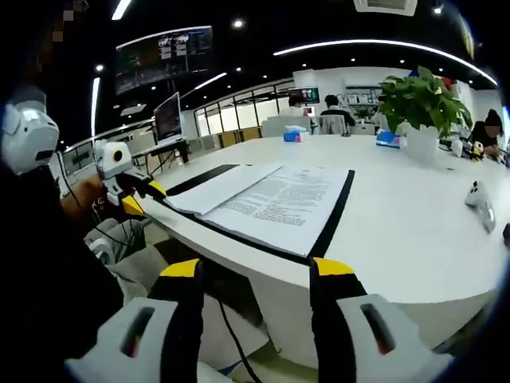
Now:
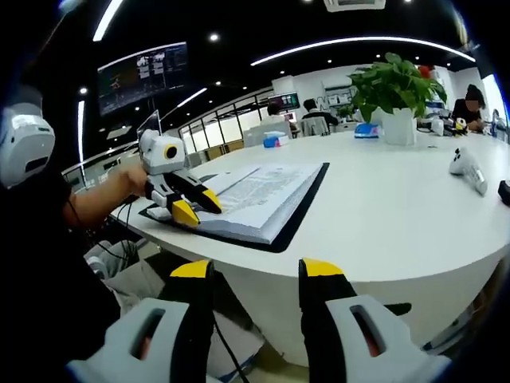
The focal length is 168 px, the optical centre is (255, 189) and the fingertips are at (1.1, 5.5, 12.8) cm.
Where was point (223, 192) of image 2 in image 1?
[248, 189]
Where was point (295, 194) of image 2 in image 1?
[325, 201]
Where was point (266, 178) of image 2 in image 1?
[293, 179]
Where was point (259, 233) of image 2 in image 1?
[290, 243]
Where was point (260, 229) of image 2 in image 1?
[294, 238]
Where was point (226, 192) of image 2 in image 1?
[252, 189]
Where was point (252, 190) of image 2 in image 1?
[279, 190]
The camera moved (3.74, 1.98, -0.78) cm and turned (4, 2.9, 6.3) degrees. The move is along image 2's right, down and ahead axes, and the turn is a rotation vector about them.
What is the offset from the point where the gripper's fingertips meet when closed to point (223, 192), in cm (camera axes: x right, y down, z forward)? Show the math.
Match in image 1: (248, 189)
Lens distortion: small
Without the rotation = (248, 189) rotated by (-4, -2.9, -6.3) degrees = (240, 202)
Shift in x = 240 - 223 = 17 px
Pixels from centre = 240 - 255 = -15 px
Depth = (focal length * move right - pixels from centre * move ahead) / shift = (168 * 3.74 - (-15) * (-0.78)) / 17 = (628.32 - 11.7) / 17 = 616.62 / 17 = 36.3 cm
Right of the camera ≈ -7.1 cm
Down from the camera ≈ 0.8 cm
Offset = (right, down, depth) - fingertips = (-7.1, 0.8, 36.3) - (1.1, 5.5, 12.8) = (-8.2, -4.7, 23.5) cm
Would closing now pinch that exact spot? no
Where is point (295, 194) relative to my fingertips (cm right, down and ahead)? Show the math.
Match in image 1: (325, 201)
Lens distortion: too large to triangulate
Depth by eye ≈ 26.0 cm
Right of the camera = (x - centre x) * depth / focal length = (295 - 255) * 26.0 / 168 = 6.2 cm
Down from the camera = (y - centre y) * depth / focal length = (194 - 189) * 26.0 / 168 = 0.8 cm
Offset = (right, down, depth) - fingertips = (6.2, 0.8, 26.0) - (1.1, 5.5, 12.8) = (5.1, -4.7, 13.2) cm
Would closing now pinch that exact spot? no
